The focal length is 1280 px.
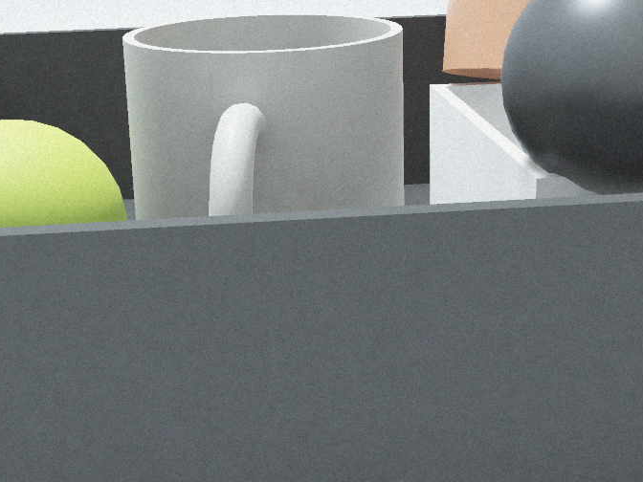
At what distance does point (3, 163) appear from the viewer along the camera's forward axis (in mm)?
359

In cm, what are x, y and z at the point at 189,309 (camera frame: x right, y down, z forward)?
(-2.6, 1.3, 25.3)

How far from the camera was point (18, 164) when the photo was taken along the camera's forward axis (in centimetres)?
35.9

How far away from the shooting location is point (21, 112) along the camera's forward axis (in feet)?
1.741

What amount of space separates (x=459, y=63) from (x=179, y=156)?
0.515ft

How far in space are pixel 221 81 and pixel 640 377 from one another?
125 millimetres

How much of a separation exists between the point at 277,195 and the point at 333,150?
0.018 m

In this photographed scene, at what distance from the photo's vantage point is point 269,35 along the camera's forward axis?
0.387 m

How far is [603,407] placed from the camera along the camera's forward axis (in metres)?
0.268

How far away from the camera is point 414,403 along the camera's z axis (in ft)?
0.864

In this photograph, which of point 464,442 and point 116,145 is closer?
point 464,442

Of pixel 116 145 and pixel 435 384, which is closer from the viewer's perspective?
pixel 435 384

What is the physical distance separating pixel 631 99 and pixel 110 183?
0.504ft

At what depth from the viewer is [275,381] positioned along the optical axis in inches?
10.19

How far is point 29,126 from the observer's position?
374mm

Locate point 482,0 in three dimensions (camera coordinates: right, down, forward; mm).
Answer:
(56, -83, 444)

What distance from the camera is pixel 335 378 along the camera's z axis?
260 mm

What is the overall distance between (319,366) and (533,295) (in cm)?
4.6

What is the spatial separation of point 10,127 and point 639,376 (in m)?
0.198

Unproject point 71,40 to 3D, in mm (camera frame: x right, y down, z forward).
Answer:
(-102, -82, 524)
